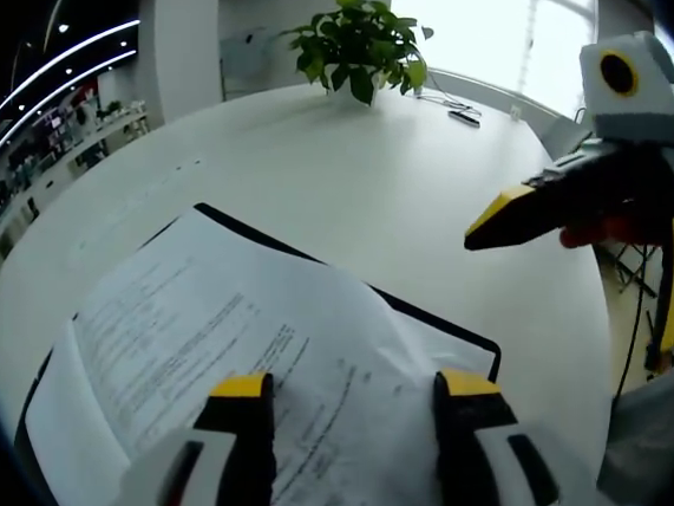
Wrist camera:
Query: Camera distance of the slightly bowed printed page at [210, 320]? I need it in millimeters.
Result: 143 millimeters.
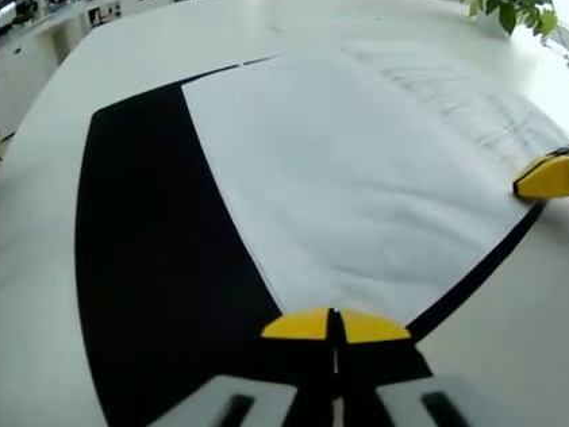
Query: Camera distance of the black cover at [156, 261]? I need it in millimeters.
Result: 147 millimeters.
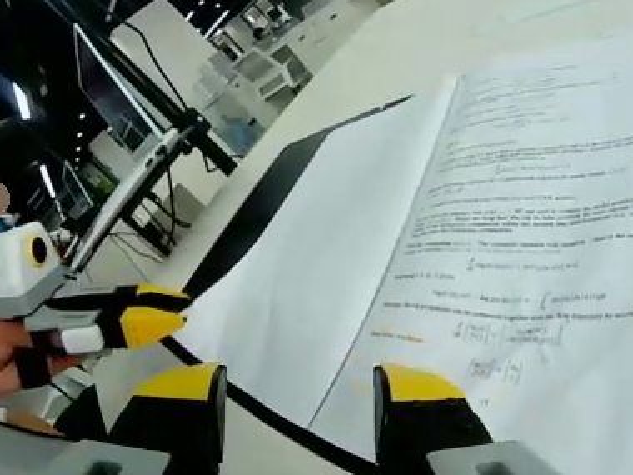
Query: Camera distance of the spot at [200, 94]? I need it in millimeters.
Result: 3963 millimeters.
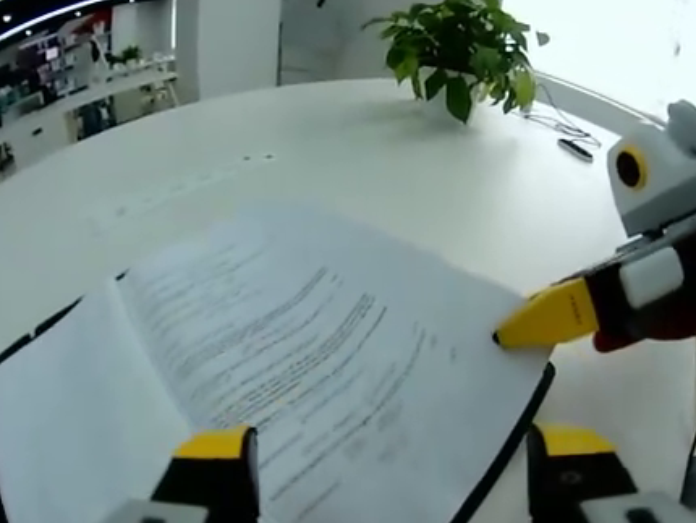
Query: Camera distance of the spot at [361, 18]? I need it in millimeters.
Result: 2369 millimeters.
